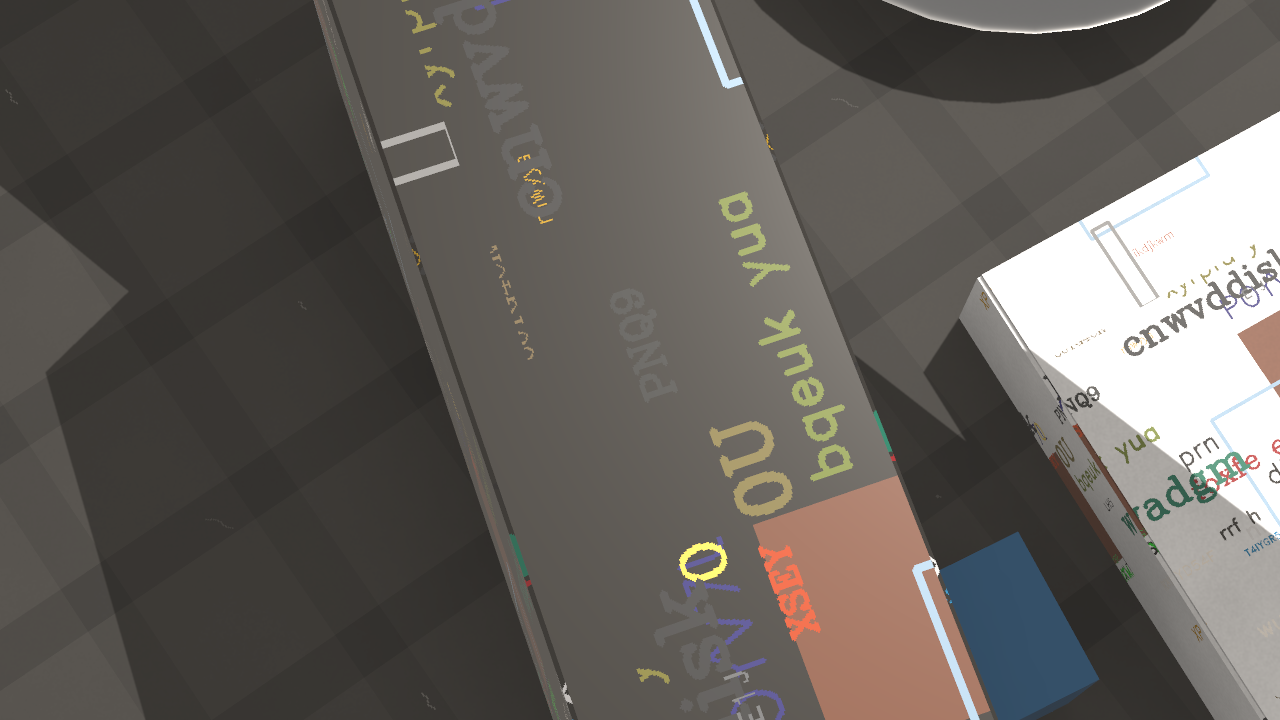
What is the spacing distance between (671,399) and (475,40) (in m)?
0.071

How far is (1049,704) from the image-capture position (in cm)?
47.4

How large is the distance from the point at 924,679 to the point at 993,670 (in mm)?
125

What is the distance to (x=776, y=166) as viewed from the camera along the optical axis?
0.381 meters

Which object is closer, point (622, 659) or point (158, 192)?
point (622, 659)

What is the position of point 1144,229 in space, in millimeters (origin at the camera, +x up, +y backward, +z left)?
(29, -511, -113)

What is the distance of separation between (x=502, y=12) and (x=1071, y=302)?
0.173 meters

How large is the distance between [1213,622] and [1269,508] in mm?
28

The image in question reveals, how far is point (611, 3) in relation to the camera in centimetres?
38.9

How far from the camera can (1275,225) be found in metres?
0.511

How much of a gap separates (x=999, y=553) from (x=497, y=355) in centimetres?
15.6

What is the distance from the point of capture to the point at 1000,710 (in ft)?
1.555

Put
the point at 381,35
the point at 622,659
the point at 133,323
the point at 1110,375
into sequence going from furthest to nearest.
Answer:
the point at 133,323, the point at 1110,375, the point at 381,35, the point at 622,659

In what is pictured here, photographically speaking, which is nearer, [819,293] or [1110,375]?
[819,293]

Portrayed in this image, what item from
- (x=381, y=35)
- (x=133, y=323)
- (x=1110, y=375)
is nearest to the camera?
(x=381, y=35)

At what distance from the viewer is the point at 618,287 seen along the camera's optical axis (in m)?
0.374

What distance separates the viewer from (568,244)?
1.234ft

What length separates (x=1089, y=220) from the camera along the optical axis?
51.1cm

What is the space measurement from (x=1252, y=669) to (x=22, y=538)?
10.75 inches

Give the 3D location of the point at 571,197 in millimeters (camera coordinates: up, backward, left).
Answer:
(27, -379, 11)

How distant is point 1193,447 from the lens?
1.628ft

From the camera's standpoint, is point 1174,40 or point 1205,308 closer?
point 1205,308

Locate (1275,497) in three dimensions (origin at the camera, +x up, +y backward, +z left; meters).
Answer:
(-0.030, -0.493, -0.137)
